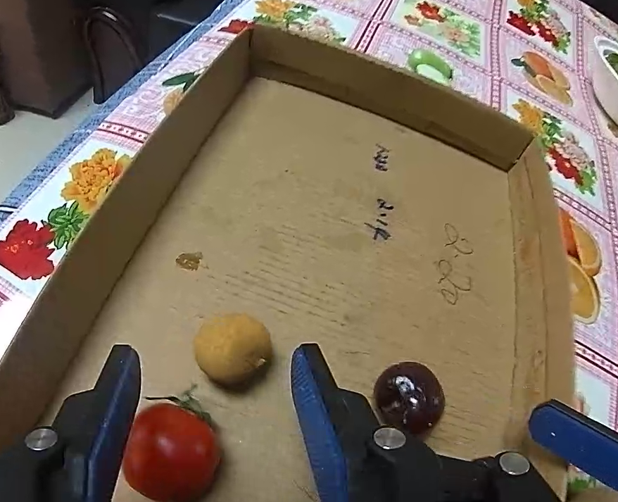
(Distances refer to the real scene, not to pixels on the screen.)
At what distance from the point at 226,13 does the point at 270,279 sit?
0.268m

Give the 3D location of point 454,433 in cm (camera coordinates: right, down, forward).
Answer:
(6.6, 7.7, 17.0)

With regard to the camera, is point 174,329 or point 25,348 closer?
point 25,348

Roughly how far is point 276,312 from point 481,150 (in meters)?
0.186

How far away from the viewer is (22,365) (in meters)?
0.120

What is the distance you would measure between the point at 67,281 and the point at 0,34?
136.7 centimetres

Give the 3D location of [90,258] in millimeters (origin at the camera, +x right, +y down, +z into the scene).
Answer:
(-83, 3, 151)

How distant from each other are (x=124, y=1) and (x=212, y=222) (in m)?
1.164

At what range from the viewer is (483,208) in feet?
0.831

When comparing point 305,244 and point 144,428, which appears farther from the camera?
point 305,244

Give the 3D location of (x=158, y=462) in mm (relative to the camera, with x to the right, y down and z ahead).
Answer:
(-43, 65, 116)

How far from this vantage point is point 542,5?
1.433 feet

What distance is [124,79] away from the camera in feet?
4.054

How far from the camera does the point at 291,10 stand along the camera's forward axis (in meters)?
0.349

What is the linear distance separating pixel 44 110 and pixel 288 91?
4.419 feet

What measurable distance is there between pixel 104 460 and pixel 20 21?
134.9 cm

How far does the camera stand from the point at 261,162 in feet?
0.757

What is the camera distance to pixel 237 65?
0.250 metres

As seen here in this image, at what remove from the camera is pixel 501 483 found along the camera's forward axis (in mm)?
70

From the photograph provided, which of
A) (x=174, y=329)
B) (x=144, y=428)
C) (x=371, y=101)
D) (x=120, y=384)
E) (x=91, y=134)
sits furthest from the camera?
(x=371, y=101)

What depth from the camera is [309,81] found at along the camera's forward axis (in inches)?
10.74

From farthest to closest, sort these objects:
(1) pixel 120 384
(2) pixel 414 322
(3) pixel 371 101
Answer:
(3) pixel 371 101 → (2) pixel 414 322 → (1) pixel 120 384

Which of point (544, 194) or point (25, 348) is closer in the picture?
point (25, 348)
